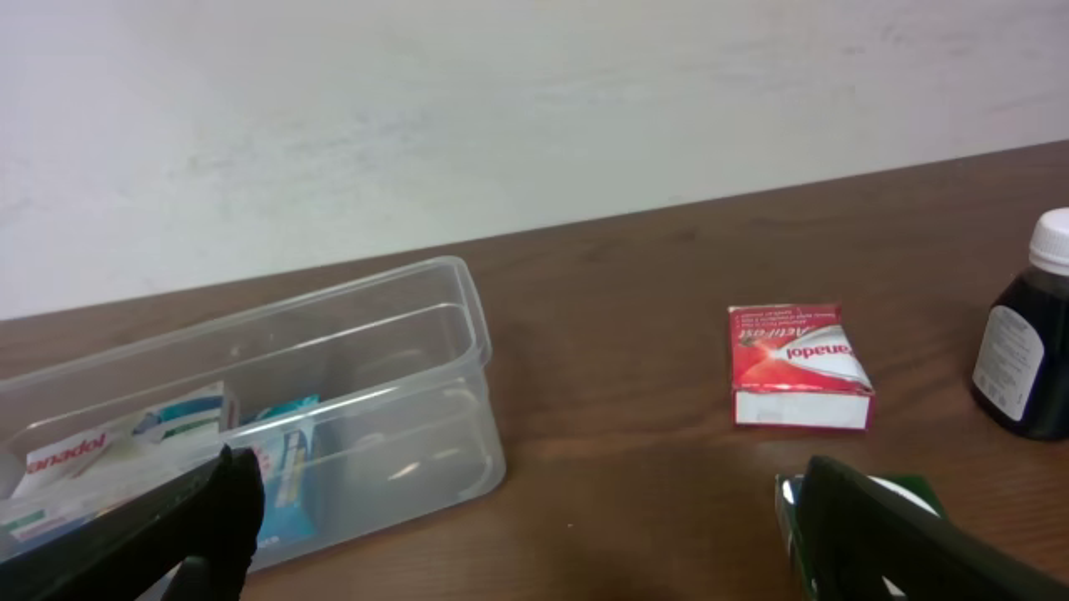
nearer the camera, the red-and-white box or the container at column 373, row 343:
the red-and-white box
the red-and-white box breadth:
0.067 m
